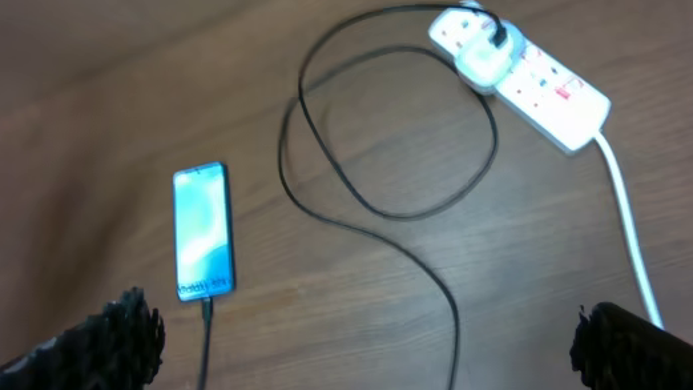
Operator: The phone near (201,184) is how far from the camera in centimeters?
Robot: 54 cm
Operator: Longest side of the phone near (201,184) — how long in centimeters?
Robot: 16 cm
